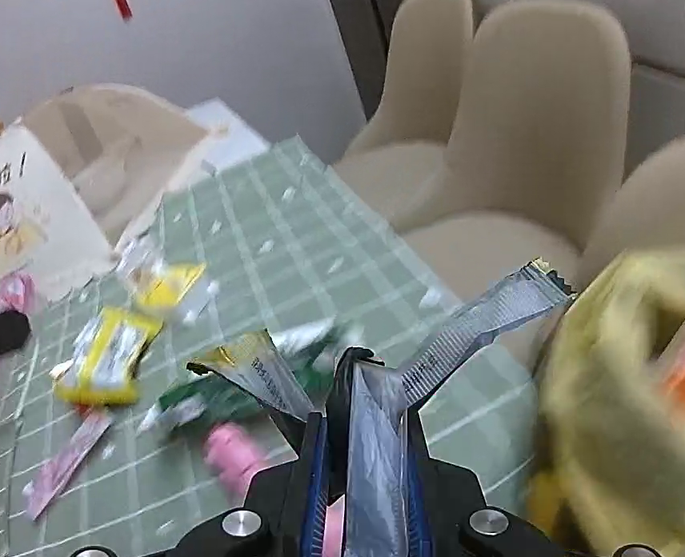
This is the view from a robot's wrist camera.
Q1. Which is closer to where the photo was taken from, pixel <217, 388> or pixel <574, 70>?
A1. pixel <217, 388>

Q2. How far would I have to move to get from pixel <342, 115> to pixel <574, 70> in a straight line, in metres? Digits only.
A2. 1.665

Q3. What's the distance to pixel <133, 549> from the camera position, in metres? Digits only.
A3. 0.284

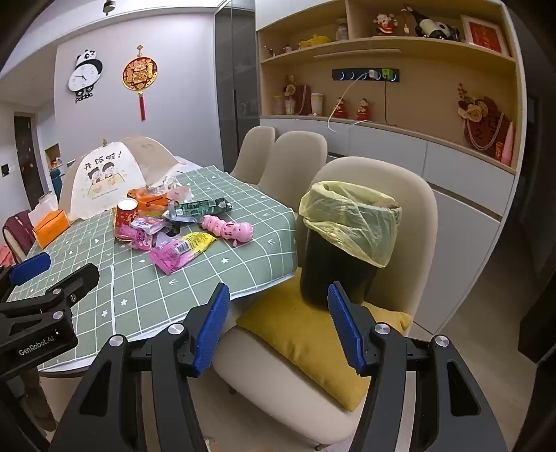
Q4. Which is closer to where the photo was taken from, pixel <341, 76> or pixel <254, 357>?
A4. pixel <254, 357>

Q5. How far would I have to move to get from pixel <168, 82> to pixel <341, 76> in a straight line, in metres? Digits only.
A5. 1.703

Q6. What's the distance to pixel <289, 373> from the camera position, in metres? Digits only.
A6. 0.476

